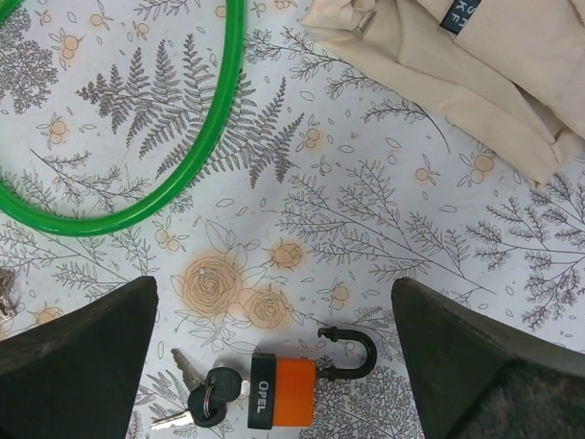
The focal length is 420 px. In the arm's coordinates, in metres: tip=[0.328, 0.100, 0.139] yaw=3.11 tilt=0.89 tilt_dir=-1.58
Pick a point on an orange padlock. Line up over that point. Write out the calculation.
Orange padlock: at (283, 392)
Where the gripper would land: (283, 265)
Offset right in the picture ≈ -0.001 m
Offset up in the picture ≈ -0.079 m
Picture right, in the arm's axes = (cos(yaw), sin(yaw)) = (cos(3.11), sin(3.11)) = (-1.000, 0.032)
Picture up, in the arm's axes = (-sin(yaw), cos(yaw)) = (-0.032, -1.000)
Move = offset right · picture right + offset up · picture up = -0.001 · (-1.000, 0.032) + (-0.079) · (-0.032, -1.000) = (0.004, 0.079) m
Goal = tip + move = (0.328, 0.100) + (0.004, 0.079) = (0.332, 0.179) m
Length of the move = √(0.004² + 0.079²) = 0.079 m
Lined up before moving (within 0.02 m)? 0.079 ≥ 0.02, so no
